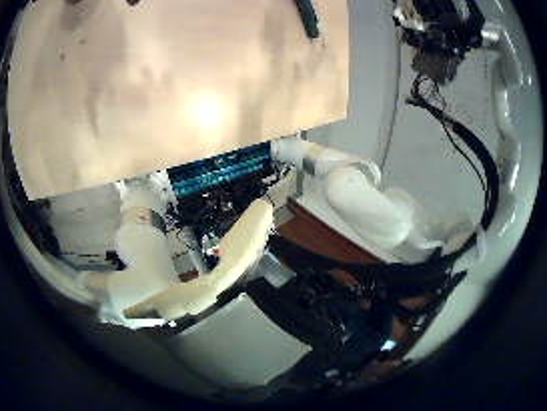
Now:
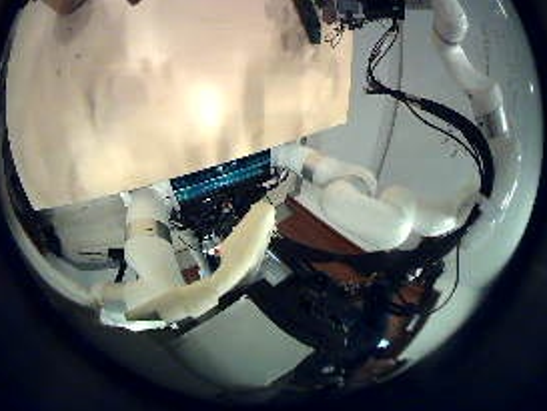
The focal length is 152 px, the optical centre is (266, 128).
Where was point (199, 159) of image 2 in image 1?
[196, 149]
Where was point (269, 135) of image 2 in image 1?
[268, 129]
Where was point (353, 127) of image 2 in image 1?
[353, 126]
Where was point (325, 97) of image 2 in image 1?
[324, 93]
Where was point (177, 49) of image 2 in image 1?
[177, 41]
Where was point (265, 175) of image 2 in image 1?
[265, 170]
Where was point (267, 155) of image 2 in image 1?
[266, 149]
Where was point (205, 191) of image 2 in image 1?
[203, 186]
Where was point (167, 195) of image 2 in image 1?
[164, 187]
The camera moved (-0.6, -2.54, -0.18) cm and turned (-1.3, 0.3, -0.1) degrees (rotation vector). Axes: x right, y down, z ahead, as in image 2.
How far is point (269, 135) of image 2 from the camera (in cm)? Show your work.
Match in image 1: (268, 129)
Lens distortion: small
With the camera's turn undone = (268, 129) rotated by (1.3, -0.3, 0.1) degrees = (267, 126)
Parallax in y = 126 - 135 = -9 px, too small to triangulate
Depth ≈ 42.7 cm
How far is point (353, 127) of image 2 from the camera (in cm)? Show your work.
Match in image 1: (353, 126)
Lens distortion: too large to triangulate
Depth ≈ 111.1 cm
